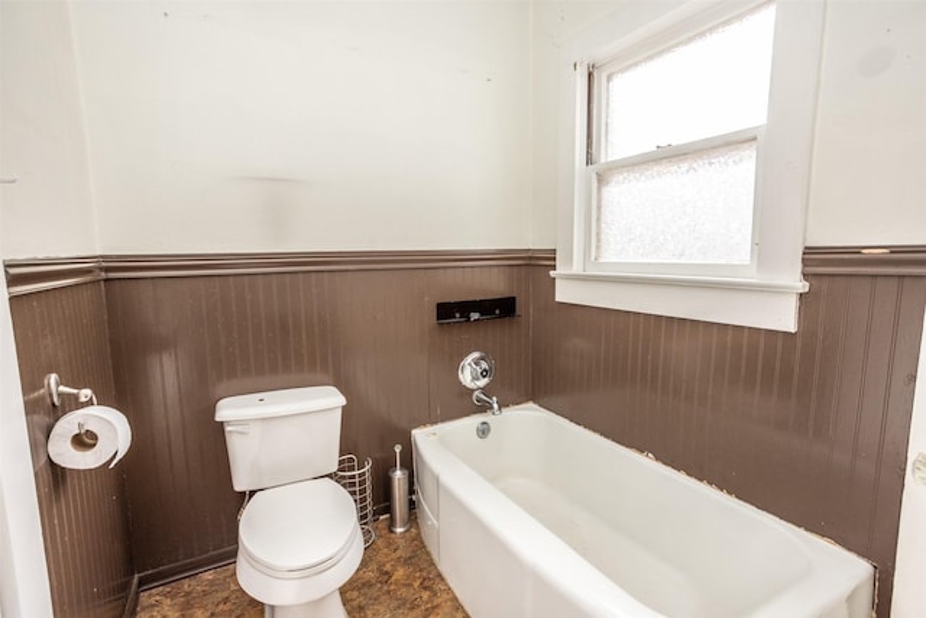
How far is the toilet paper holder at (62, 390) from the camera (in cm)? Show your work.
Edges: (46, 392), (92, 390)
Actual span ≈ 10.7 cm
Span in pixels = √((92 - 46)² + (392 - 390)²) = 46 px
Focal length ≈ 430 px
Distance = focal length × actual span / span in pixels = 430 × 10.7 / 46 = 100.0 cm
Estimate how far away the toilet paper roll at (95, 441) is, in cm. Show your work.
Edges: (48, 437), (132, 437)
Actual span ≈ 19.2 cm
Span in pixels = 132 - 48 = 84 px
Distance = focal length × actual span / span in pixels = 430 × 19.2 / 84 = 98.3 cm
